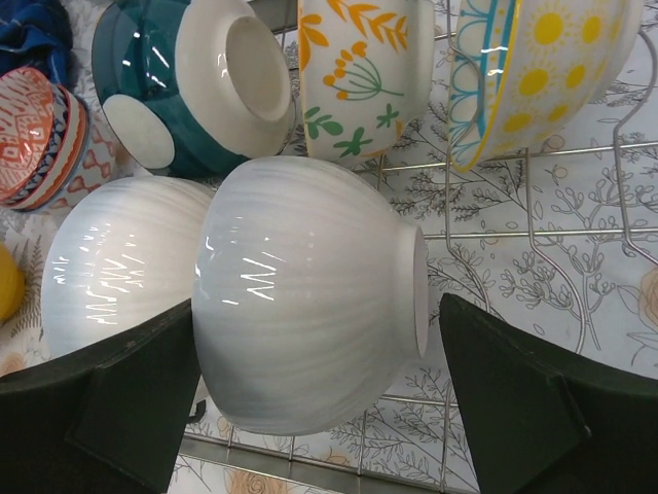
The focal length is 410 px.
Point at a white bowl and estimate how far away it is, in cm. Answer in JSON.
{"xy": [309, 297], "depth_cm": 12.5}
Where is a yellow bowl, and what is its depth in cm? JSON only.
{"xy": [12, 280], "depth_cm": 38.1}
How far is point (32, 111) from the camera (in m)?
0.369
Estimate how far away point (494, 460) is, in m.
0.100
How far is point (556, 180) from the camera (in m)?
0.236
